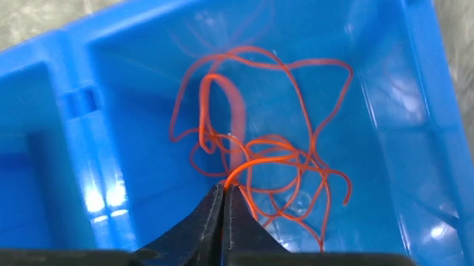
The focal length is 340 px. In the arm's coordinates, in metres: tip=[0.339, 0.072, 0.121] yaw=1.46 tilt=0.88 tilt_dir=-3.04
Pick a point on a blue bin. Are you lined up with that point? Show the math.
Blue bin: at (31, 159)
Where the gripper would land if it went straight down: (265, 173)
Gap right in the image ~ -0.203 m
Gap up in the image ~ 0.009 m
Image right, in the arm's axes = (cos(yaw), sin(yaw)) = (cos(1.46), sin(1.46)) = (0.111, 0.994)
Image up, in the arm's axes = (-sin(yaw), cos(yaw)) = (-0.994, 0.111)
Move = gap right * image right + gap up * image up = -0.203 * (0.111, 0.994) + 0.009 * (-0.994, 0.111) = (-0.031, -0.201) m
New position = tip + move = (0.339, 0.072) + (-0.031, -0.201) = (0.308, -0.129) m
Length of the move = sqrt((-0.031)**2 + (-0.201)**2) = 0.203 m
Lined up (within 0.02 m)? 0.203 >= 0.02, so no
